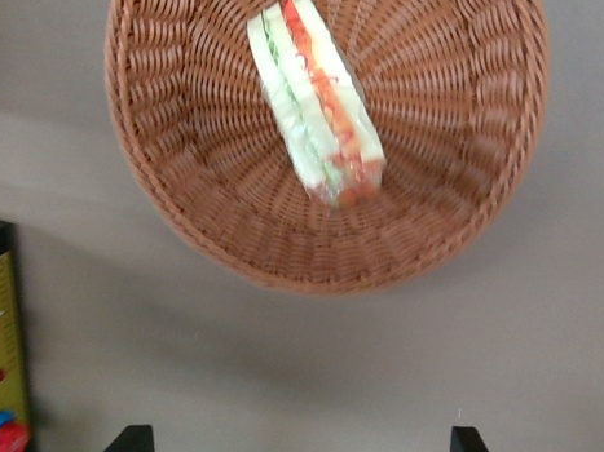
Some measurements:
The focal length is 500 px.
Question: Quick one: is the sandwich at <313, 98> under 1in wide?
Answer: Nope

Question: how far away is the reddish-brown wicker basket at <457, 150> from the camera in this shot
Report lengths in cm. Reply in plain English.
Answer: The estimated depth of the reddish-brown wicker basket at <457, 150> from the camera is 38.8cm.

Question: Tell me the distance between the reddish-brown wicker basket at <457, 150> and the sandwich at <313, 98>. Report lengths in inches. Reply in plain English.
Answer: In the real scene, the reddish-brown wicker basket at <457, 150> and the sandwich at <313, 98> are separated by 5.5in, point to point.

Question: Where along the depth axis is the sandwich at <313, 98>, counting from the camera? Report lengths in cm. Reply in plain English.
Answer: From the viewpoint of this photo, the sandwich at <313, 98> is 29.8cm away.

